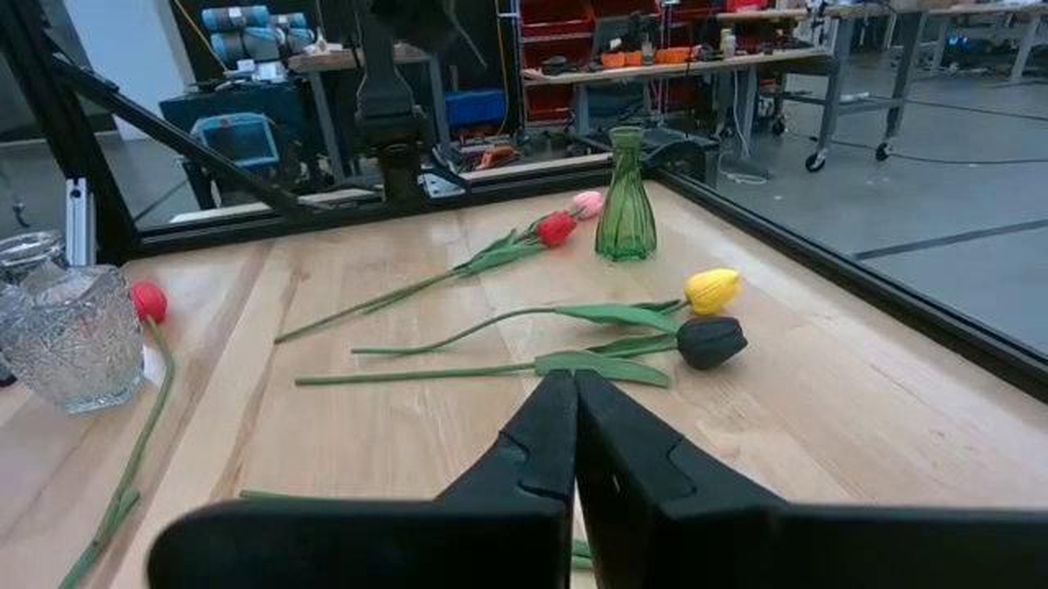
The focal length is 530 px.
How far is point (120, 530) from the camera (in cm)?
29.1
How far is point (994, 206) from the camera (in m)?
2.673
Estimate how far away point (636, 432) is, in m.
0.076
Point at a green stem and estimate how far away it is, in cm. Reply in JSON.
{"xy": [125, 496], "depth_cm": 31.3}
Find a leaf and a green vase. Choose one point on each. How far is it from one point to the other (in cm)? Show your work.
Leaf: at (639, 370), depth ≈ 37.4 cm
Green vase: at (627, 239), depth ≈ 53.8 cm
Offset across the image ≈ 11.3 cm
Depth offset = 53.8 − 37.4 = 16.4 cm
Total distance = √(offset across the image² + depth offset²) = √(11.3² + 16.4²) = 19.9 cm
